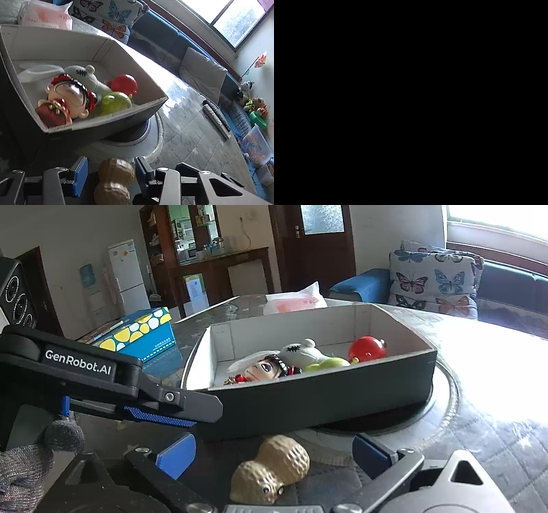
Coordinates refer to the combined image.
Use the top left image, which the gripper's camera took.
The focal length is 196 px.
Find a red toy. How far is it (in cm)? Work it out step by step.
Location: (124, 84)
Edges: (112, 80), (138, 88)
Apparent size = √((138 − 112)² + (88 − 80)²) = 27 px
Physical size ≈ 4.8 cm
Depth = focal length × physical size / apparent size = 196 × 4.8 / 27 = 34.8 cm
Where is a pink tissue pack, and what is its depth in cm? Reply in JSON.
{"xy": [45, 16], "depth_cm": 36.7}
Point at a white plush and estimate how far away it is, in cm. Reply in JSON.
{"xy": [81, 74], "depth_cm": 29.6}
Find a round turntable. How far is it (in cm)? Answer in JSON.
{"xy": [137, 137], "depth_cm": 35.8}
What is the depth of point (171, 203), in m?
0.07
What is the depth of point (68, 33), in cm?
32.8
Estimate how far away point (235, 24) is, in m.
2.45
